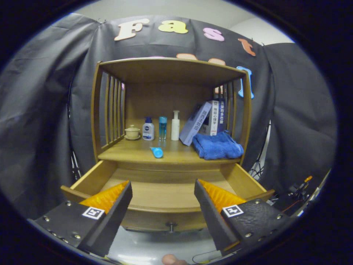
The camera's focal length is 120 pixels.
Is it the blue tube located at (157, 151) or the lidded cup located at (132, 132) that's farther from the camera?
The lidded cup.
Please tell me whether the folded blue towel located at (216, 145) or the spot at pixel (208, 177) is farther from the camera.
The spot at pixel (208, 177).
Distance of the pulled-out drawer located at (161, 195) from the lens?
35.8 cm.
The spot at pixel (207, 99) is how far from the camera?
70.1 cm.
